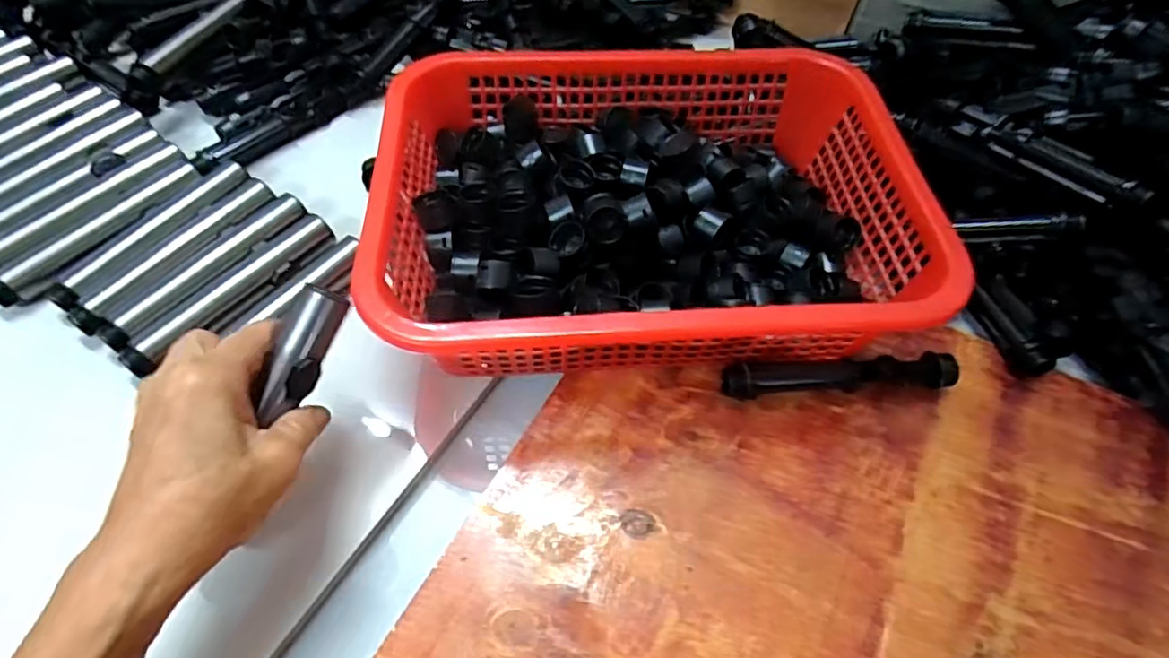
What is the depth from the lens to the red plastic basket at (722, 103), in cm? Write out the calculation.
Opposite edges: (350, 274), (973, 274)
Physical span parallel to the image plane ~ 41.6 cm
Apparent span = 973 - 350 = 623 px
Focal length ~ 630 px
Distance from the camera = focal length * physical span / apparent span = 630 * 41.6 / 623 = 42.1 cm
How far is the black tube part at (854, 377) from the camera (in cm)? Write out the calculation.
Opposite edges: (721, 381), (959, 369)
Physical span parallel to the image plane ~ 15.0 cm
Apparent span = sqrt((959 - 721)**2 + (381 - 369)**2) = 238 px
Distance from the camera = focal length * physical span / apparent span = 630 * 15.0 / 238 = 39.7 cm
